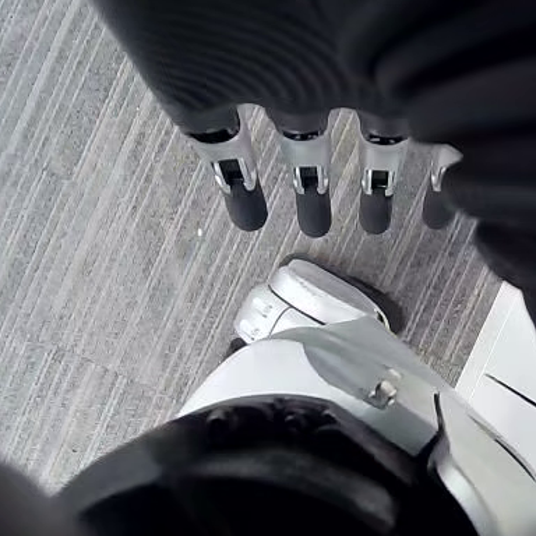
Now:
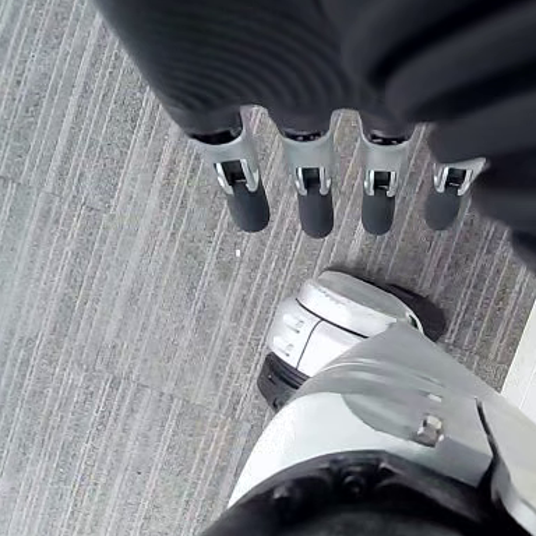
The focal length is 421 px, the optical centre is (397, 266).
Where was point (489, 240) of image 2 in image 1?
[452, 242]
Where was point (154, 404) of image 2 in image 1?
[96, 380]
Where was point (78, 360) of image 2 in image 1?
[22, 329]
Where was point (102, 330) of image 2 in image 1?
[50, 299]
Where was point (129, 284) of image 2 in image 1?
[83, 254]
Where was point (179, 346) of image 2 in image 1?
[129, 323]
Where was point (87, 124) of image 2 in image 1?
[58, 90]
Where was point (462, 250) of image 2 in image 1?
[425, 250]
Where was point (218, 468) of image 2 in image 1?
hidden
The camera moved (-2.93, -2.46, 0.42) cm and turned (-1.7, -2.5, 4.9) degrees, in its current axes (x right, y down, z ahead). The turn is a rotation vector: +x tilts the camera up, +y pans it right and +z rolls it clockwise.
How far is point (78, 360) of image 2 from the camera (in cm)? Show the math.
Match in image 1: (22, 329)
Lens distortion: small
Without the rotation = (22, 329) rotated by (1.7, 2.5, -4.9) degrees = (61, 344)
Parallax in x = 61 - 78 = -17 px
Pixels from centre = 61 - 397 = -336 px
Depth = (focal length × move right - pixels from centre × move ahead) / parallax = (421 × (-2.93) - (-336) × 0.42) / (-17) = (-1233.53 - (-141.12)) / (-17) = -1092.41 / (-17) = 64.3 cm
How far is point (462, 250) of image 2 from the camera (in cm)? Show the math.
Match in image 1: (425, 250)
Lens distortion: small
Without the rotation = (425, 250) rotated by (1.7, 2.5, -4.9) degrees = (442, 234)
Parallax in x = 442 - 462 = -20 px
Pixels from centre = 442 - 397 = 45 px
Depth = (focal length × move right - pixels from centre × move ahead) / parallax = (421 × (-2.93) - 45 × 0.42) / (-20) = (-1233.53 - 18.9) / (-20) = -1252.43 / (-20) = 62.6 cm
